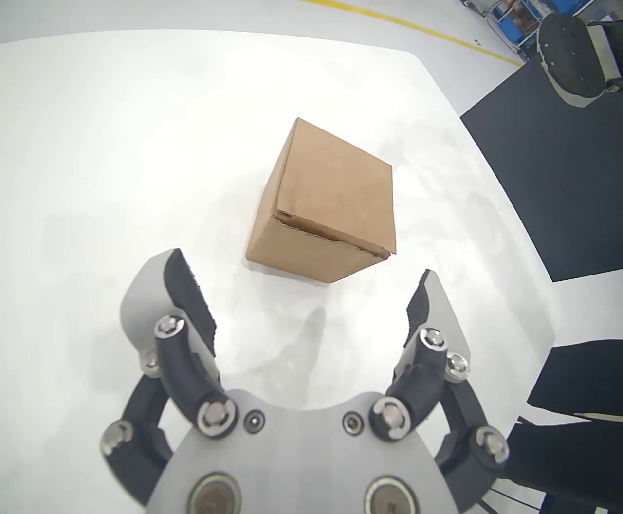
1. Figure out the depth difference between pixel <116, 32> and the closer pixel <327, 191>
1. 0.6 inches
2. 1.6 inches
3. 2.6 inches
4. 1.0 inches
3. 2.6 inches
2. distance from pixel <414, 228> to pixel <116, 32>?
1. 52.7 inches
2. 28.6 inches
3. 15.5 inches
3. 15.5 inches
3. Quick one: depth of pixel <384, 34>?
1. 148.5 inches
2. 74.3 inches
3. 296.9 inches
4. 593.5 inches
2. 74.3 inches
